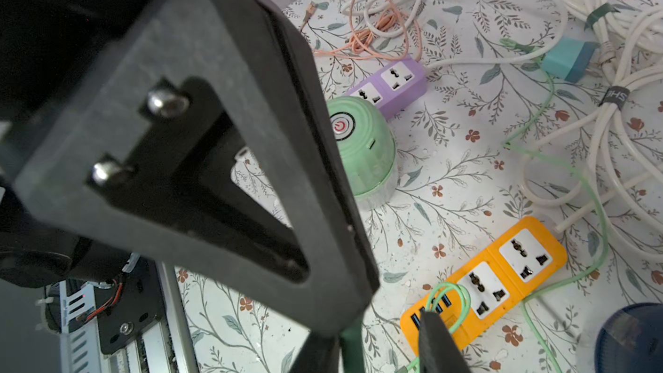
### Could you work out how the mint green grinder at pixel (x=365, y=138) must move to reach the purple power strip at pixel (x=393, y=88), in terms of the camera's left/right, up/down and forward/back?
31mm right, 65mm up and 124mm forward

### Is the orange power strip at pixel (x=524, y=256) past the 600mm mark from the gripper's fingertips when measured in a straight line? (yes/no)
no

